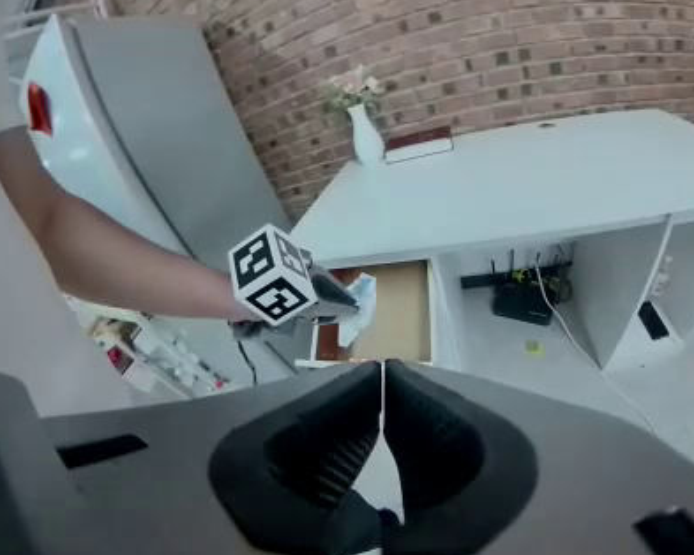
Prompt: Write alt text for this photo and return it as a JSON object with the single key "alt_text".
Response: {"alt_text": "Wrist-level view of a dark gripper in front of a white desk by a brick wall, as a person's arm reaches toward an open compartment with a second gripper."}

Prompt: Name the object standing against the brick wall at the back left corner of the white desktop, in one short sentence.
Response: It is a white vase holding pale flowers.

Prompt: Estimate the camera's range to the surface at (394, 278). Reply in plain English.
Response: About 29.8 in.

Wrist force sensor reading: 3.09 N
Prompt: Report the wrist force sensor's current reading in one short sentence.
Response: The wrist force sensor reads 3.09 N.

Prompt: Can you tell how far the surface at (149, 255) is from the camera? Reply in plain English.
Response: Close to 10.5 in.

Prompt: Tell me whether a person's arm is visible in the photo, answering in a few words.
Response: Yes, on the left.

